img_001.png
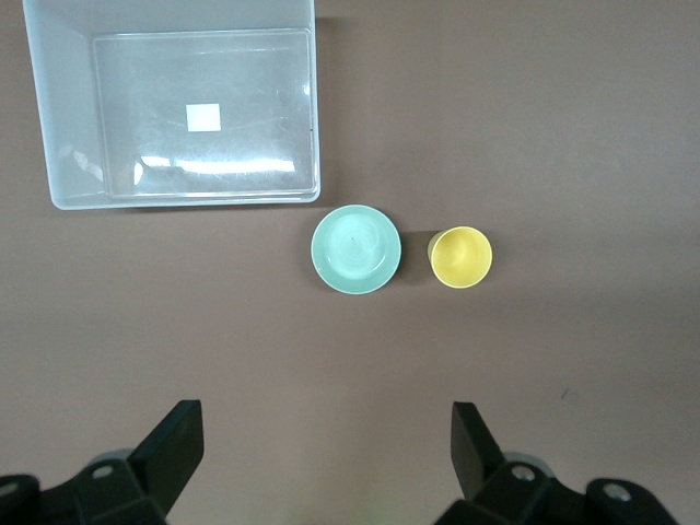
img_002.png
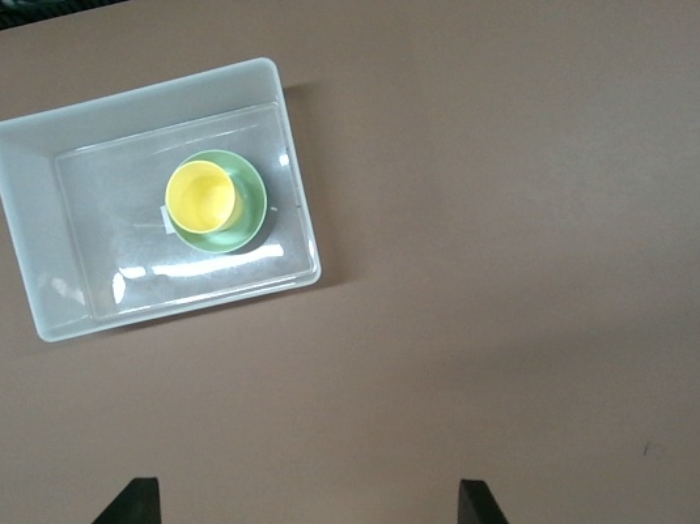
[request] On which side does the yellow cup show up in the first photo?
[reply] Right
